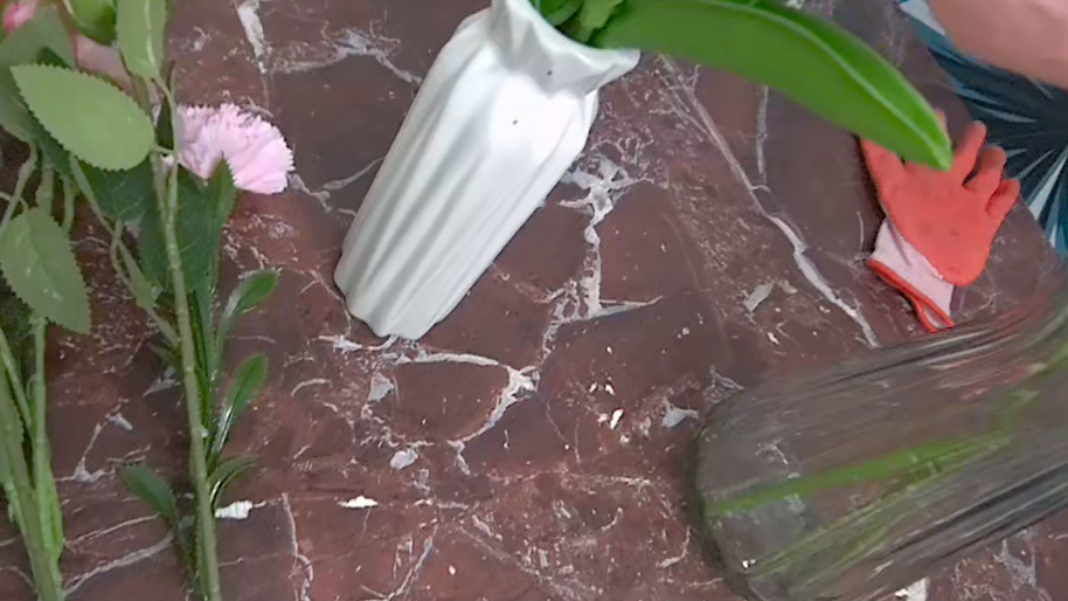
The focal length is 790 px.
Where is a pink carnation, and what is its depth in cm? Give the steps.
Pixel: (227, 135)
Edge pixels: (180, 130), (292, 164)
Span in the image = √((292 - 180)² + (164 - 130)²) = 117 px
True span ≈ 5.0 cm
Depth = focal length × true span / span in the image = 790 × 5.0 / 117 = 33.8 cm
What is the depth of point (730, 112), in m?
0.571
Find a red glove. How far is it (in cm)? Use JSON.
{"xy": [951, 207], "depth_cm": 60.6}
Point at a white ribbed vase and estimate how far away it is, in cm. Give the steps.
Pixel: (499, 119)
Edge pixels: (411, 109), (546, 196)
Span in the image = √((546 - 411)² + (196 - 109)²) = 161 px
True span ≈ 5.7 cm
Depth = focal length × true span / span in the image = 790 × 5.7 / 161 = 28.0 cm
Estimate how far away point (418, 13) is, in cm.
49.1
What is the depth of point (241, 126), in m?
0.326
